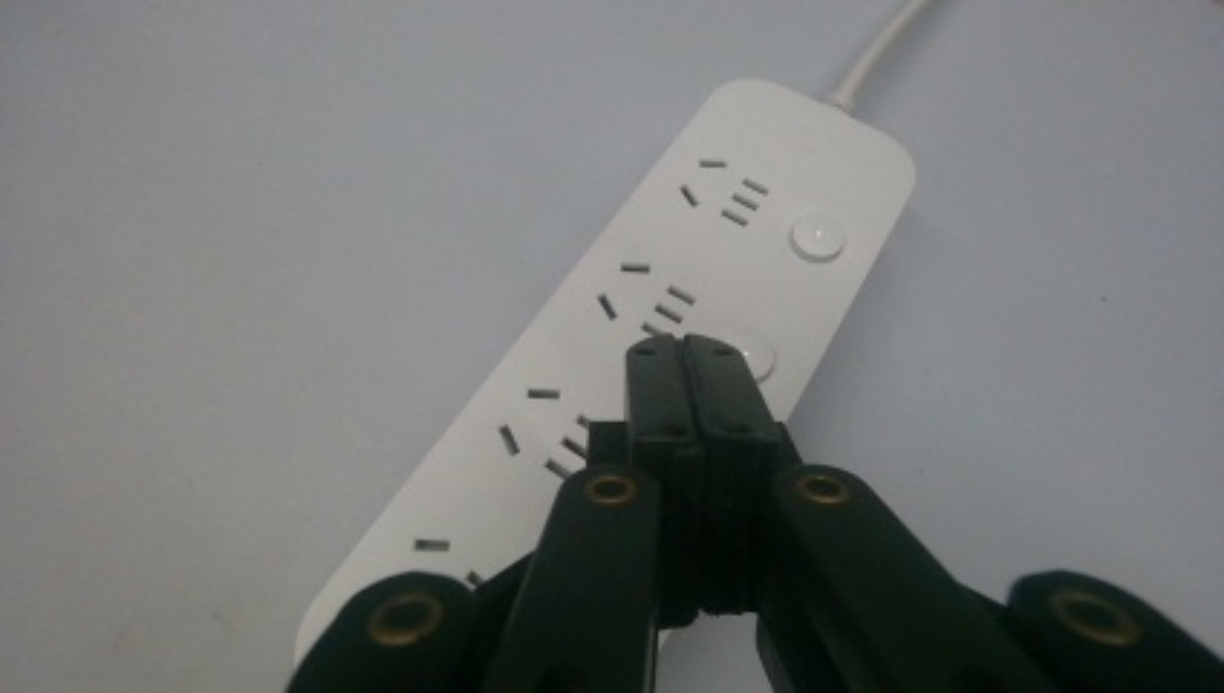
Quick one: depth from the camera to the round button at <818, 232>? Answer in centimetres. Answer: 17.1
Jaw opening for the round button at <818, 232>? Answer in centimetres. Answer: 1.4
